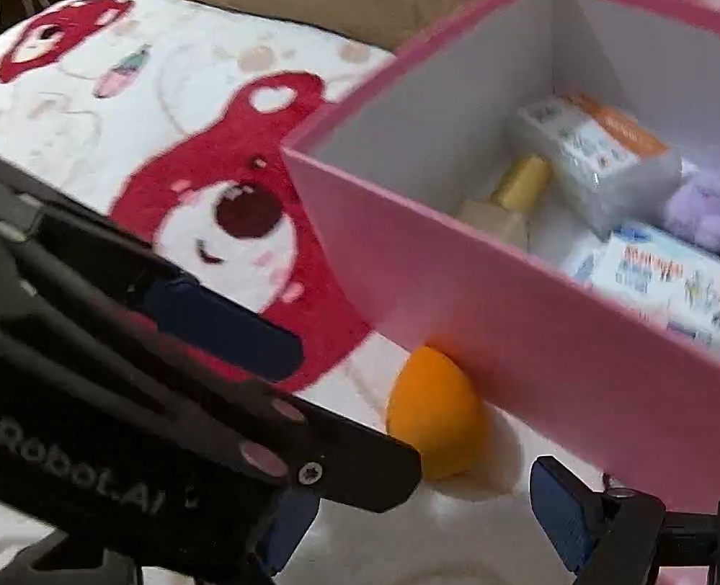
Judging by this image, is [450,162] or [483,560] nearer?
[483,560]

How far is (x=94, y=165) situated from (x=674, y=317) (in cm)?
41.3

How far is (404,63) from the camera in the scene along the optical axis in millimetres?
211

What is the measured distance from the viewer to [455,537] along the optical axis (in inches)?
7.58

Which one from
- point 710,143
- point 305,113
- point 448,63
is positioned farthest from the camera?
point 305,113

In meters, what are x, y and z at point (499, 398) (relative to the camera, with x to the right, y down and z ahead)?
(0.057, 0.043, 0.214)

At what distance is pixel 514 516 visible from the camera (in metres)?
0.19

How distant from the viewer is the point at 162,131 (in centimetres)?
39.7

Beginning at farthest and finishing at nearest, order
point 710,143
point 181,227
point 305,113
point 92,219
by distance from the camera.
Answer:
point 305,113
point 181,227
point 710,143
point 92,219

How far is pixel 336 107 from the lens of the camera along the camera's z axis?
19.5 cm

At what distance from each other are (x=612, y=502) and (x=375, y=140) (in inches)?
6.76

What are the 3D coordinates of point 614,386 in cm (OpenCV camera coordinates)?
(7.5, 2.7, 14.5)

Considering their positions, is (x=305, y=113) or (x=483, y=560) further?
(x=305, y=113)

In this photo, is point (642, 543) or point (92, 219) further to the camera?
point (92, 219)

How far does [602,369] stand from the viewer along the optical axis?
0.469 ft

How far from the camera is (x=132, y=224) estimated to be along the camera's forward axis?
333 mm

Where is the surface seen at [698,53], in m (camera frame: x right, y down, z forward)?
(0.174, -0.135, 0.226)

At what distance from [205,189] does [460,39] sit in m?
0.19

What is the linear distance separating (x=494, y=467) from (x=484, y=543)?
3.3 centimetres

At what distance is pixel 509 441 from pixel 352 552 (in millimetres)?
80

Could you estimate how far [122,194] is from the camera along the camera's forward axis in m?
0.36

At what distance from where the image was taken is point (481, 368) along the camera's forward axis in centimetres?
20.4

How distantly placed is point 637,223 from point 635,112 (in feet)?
0.30
